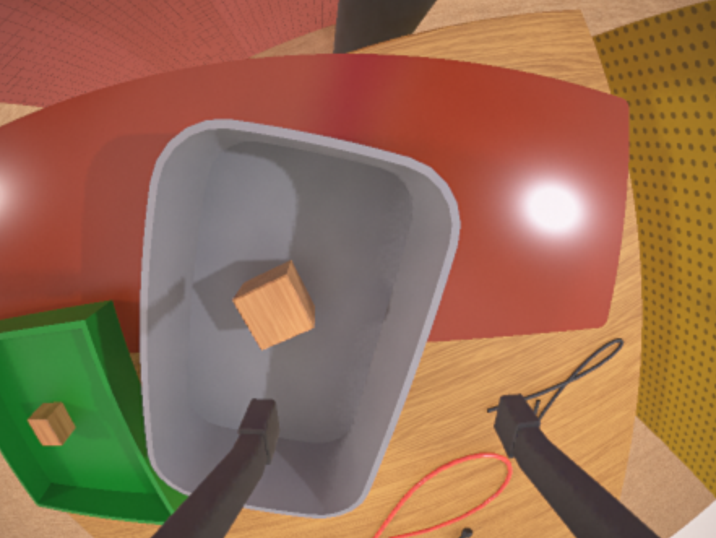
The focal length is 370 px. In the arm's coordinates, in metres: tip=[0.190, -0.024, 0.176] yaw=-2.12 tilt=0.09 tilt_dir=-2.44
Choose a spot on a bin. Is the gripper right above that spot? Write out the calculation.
Bin: pixel (351, 282)
Where the gripper would land: (351, 275)
Error right in the image ≈ 0.000 m
Error up in the image ≈ -0.004 m
Image right, in the arm's axes = (cos(yaw), sin(yaw)) = (cos(-2.12), sin(-2.12)) = (-0.522, -0.853)
Image up, in the arm's axes = (-sin(yaw), cos(yaw)) = (0.853, -0.522)
Move = error right * image right + error up * image up = 0.000 * (-0.522, -0.853) + (-0.004) * (0.853, -0.522) = (-0.003, 0.002) m
Target = tip + move = (0.190, -0.024) + (-0.003, 0.002) = (0.187, -0.022) m
Length of the move = sqrt((-0.003)^2 + 0.002^2) = 0.004 m
Lined up (within 0.02 m)? 0.004 < 0.02, so yes
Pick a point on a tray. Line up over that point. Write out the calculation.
Tray: pixel (69, 379)
Where the gripper would land: (351, 275)
Error right in the image ≈ -0.261 m
Error up in the image ≈ -0.083 m
Image right, in the arm's axes = (cos(yaw), sin(yaw)) = (cos(-2.12), sin(-2.12)) = (-0.522, -0.853)
Image up, in the arm's axes = (-sin(yaw), cos(yaw)) = (0.853, -0.522)
Move = error right * image right + error up * image up = -0.261 * (-0.522, -0.853) + (-0.083) * (0.853, -0.522) = (0.065, 0.266) m
Target = tip + move = (0.190, -0.024) + (0.065, 0.266) = (0.255, 0.242) m
Length of the move = sqrt(0.065^2 + 0.266^2) = 0.274 m
Lined up already (within 0.02 m)? 0.274 >= 0.02, so no
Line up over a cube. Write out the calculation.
Cube: pixel (275, 306)
Where the gripper would land: (351, 275)
Error right in the image ≈ -0.048 m
Error up in the image ≈ -0.005 m
Image right, in the arm's axes = (cos(yaw), sin(yaw)) = (cos(-2.12), sin(-2.12)) = (-0.522, -0.853)
Image up, in the arm's axes = (-sin(yaw), cos(yaw)) = (0.853, -0.522)
Move = error right * image right + error up * image up = -0.048 * (-0.522, -0.853) + (-0.005) * (0.853, -0.522) = (0.021, 0.044) m
Target = tip + move = (0.190, -0.024) + (0.021, 0.044) = (0.211, 0.020) m
Length of the move = sqrt(0.021^2 + 0.044^2) = 0.049 m
Lined up already (within 0.02 m)? 0.049 >= 0.02, so no
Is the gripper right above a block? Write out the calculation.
Block: pixel (52, 423)
Where the gripper would land: (351, 275)
Error right in the image ≈ -0.280 m
Error up in the image ≈ -0.117 m
Image right, in the arm's axes = (cos(yaw), sin(yaw)) = (cos(-2.12), sin(-2.12)) = (-0.522, -0.853)
Image up, in the arm's axes = (-sin(yaw), cos(yaw)) = (0.853, -0.522)
Move = error right * image right + error up * image up = -0.280 * (-0.522, -0.853) + (-0.117) * (0.853, -0.522) = (0.046, 0.300) m
Target = tip + move = (0.190, -0.024) + (0.046, 0.300) = (0.236, 0.276) m
Length of the move = sqrt(0.046^2 + 0.300^2) = 0.304 m
Lined up (within 0.02 m)? 0.304 >= 0.02, so no
